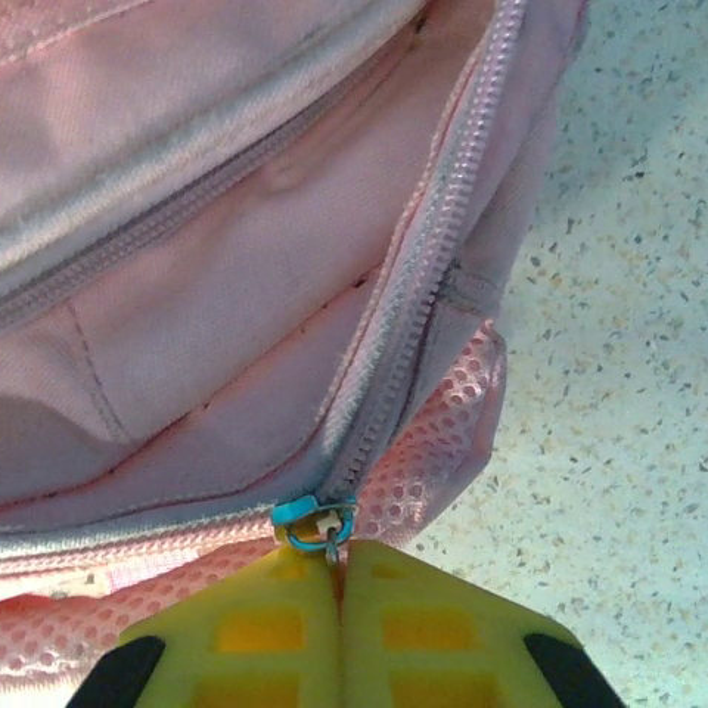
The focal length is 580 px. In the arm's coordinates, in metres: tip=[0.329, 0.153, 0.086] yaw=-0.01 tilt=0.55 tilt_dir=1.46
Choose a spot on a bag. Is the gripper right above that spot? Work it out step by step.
Bag: pixel (189, 247)
Where the gripper would land: (326, 503)
Error right in the image ~ -0.036 m
Error up in the image ~ 0.070 m
Image right, in the arm's axes = (cos(yaw), sin(yaw)) = (cos(-0.01), sin(-0.01)) = (1.000, -0.010)
Image up, in the arm's axes = (-sin(yaw), cos(yaw)) = (0.010, 1.000)
Move = error right * image right + error up * image up = -0.036 * (1.000, -0.010) + 0.070 * (0.010, 1.000) = (-0.035, 0.070) m
Target = tip + move = (0.329, 0.153) + (-0.035, 0.070) = (0.294, 0.223) m
Distance to move = sqrt((-0.035)**2 + 0.070**2) = 0.078 m
Lined up (within 0.02 m)? 0.078 >= 0.02, so no
